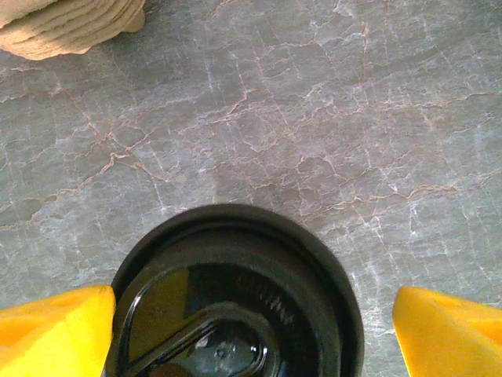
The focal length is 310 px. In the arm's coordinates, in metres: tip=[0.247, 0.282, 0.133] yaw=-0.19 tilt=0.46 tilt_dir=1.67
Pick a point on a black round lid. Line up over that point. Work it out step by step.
Black round lid: pixel (229, 290)
Spot straight below the gripper: (256, 299)
Gap right in the picture ≈ -0.009 m
Gap up in the picture ≈ 0.002 m
Picture right, in the arm's axes = (cos(yaw), sin(yaw)) = (cos(-0.19), sin(-0.19)) = (0.982, -0.189)
Picture up, in the arm's axes = (-sin(yaw), cos(yaw)) = (0.189, 0.982)
Move = gap right * picture right + gap up * picture up = -0.009 * (0.982, -0.189) + 0.002 * (0.189, 0.982) = (-0.008, 0.004) m
New position = tip + move = (0.247, 0.282) + (-0.008, 0.004) = (0.239, 0.286) m
Distance to move = sqrt((-0.008)^2 + 0.004^2) = 0.009 m
Lined up to begin with (within 0.02 m)? 0.009 < 0.02, so yes
